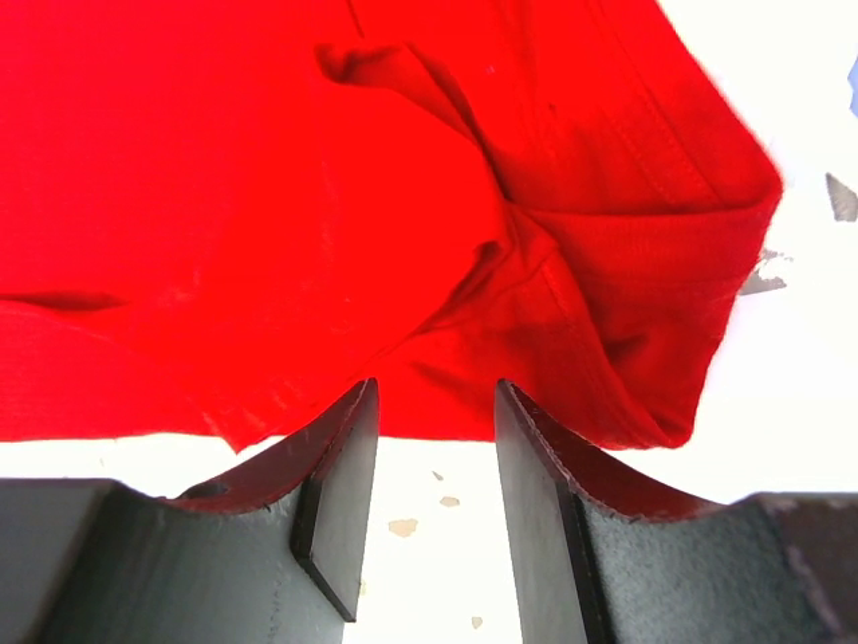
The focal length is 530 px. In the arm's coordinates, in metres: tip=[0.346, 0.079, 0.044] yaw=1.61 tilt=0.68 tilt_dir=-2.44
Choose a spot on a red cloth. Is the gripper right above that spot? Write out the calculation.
Red cloth: at (272, 201)
Where the gripper would land: (468, 363)
Offset right in the image ~ -0.079 m
Offset up in the image ~ 0.046 m
Image right, in the arm's axes = (cos(yaw), sin(yaw)) = (cos(1.61), sin(1.61)) = (-0.039, 0.999)
Image up, in the arm's axes = (-sin(yaw), cos(yaw)) = (-0.999, -0.039)
Move = offset right * image right + offset up * image up = -0.079 * (-0.039, 0.999) + 0.046 * (-0.999, -0.039) = (-0.043, -0.081) m
New position = tip + move = (0.346, 0.079) + (-0.043, -0.081) = (0.303, -0.002) m
Distance to move = sqrt((-0.043)**2 + (-0.081)**2) = 0.092 m
Lined up (within 0.02 m)? 0.092 >= 0.02, so no
